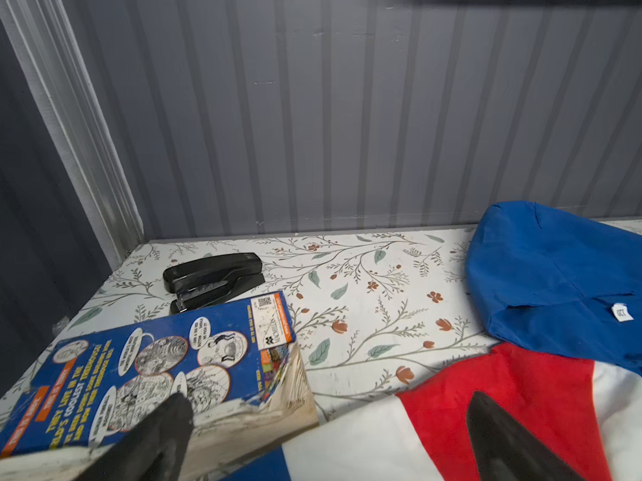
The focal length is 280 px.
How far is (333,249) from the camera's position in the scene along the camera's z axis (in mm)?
404

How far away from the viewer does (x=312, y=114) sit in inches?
15.90

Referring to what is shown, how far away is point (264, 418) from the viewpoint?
0.181m

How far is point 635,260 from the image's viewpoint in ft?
1.015

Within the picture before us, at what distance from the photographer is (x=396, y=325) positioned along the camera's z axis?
0.937 ft

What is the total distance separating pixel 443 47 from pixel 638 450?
0.416m

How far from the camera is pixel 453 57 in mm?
379

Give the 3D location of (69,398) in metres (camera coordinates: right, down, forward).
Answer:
(-0.177, 0.104, 0.200)

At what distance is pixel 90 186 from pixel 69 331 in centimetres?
20.0

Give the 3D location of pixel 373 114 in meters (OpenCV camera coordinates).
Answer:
(0.075, -0.169, 0.408)

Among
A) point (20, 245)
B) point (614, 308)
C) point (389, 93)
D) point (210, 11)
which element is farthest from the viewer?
point (389, 93)

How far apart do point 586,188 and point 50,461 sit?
2.338 ft

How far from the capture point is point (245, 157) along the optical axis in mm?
427

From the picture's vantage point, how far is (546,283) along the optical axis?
0.914ft

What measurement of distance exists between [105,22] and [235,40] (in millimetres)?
150

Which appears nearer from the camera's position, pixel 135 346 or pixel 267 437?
pixel 267 437

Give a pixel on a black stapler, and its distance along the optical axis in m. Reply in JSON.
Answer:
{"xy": [212, 277], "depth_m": 0.300}

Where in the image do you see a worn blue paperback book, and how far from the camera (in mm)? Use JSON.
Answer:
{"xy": [149, 368], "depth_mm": 219}

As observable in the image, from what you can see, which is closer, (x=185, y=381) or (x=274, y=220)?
(x=185, y=381)
